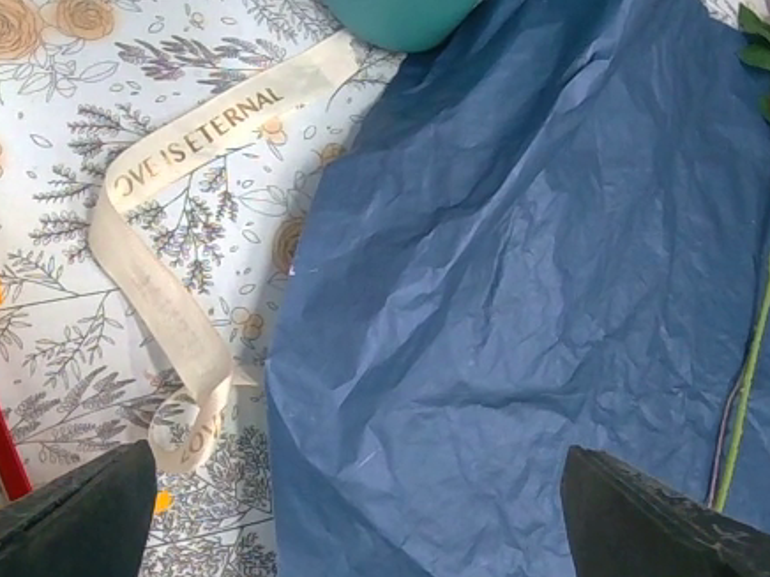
Sliding the blue paper at x=518, y=309 over to the cream ribbon at x=218, y=126 would move it in the image in this vertical direction: up.
To line up with the cream ribbon at x=218, y=126, the gripper should sidestep left.
In this photo, the way the cream ribbon at x=218, y=126 must go, left or right, to reach the blue paper at x=518, y=309 is right.
